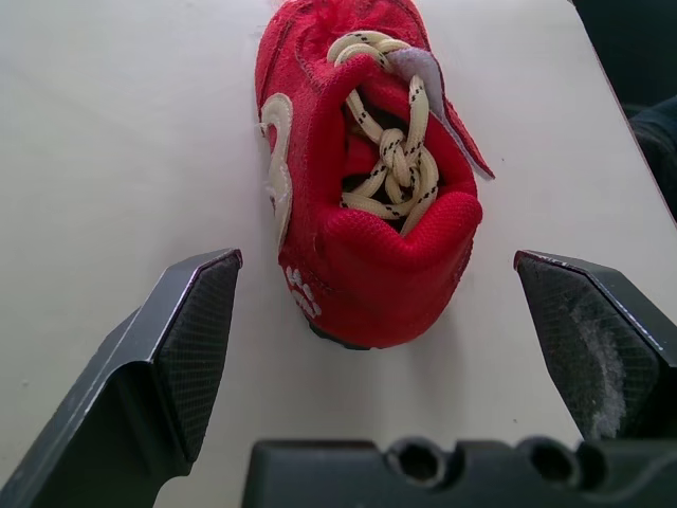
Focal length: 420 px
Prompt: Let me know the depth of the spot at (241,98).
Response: I'd say 18.0 cm.

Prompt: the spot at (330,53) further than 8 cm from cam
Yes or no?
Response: yes

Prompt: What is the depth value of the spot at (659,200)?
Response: Close to 17.4 cm.

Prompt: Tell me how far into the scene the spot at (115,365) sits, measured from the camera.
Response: Depth: 5.8 cm.

